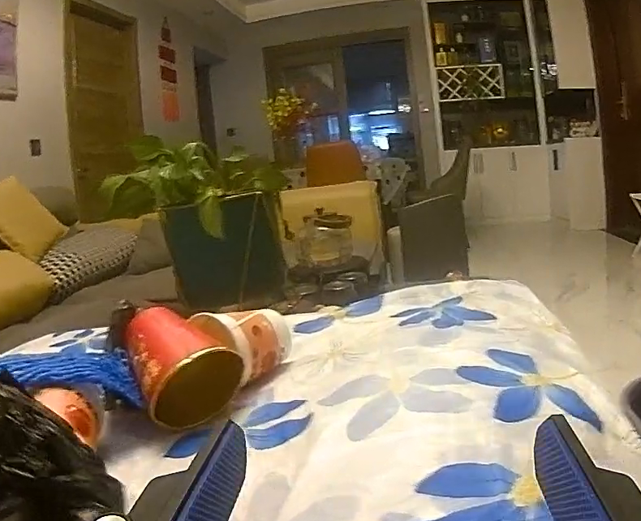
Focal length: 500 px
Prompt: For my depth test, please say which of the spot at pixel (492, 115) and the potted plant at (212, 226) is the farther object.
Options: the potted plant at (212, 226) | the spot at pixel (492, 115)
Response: the spot at pixel (492, 115)

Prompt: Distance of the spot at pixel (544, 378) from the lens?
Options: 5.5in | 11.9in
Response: 11.9in

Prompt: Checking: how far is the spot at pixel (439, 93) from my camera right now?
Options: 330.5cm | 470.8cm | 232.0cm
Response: 470.8cm

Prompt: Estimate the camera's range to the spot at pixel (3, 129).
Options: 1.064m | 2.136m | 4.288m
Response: 2.136m

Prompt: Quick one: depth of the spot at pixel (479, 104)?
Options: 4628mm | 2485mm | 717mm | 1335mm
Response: 4628mm

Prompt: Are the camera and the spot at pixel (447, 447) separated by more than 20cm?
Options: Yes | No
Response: Yes

